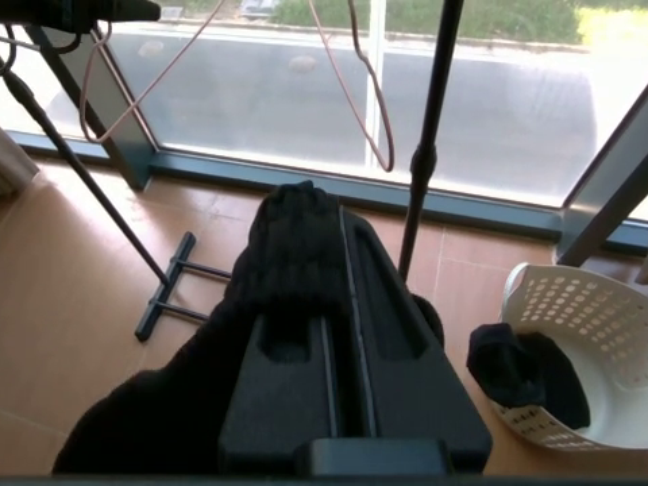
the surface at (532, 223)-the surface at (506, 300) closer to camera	surface at (506, 300)
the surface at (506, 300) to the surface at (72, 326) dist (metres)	1.27
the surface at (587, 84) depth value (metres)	1.05
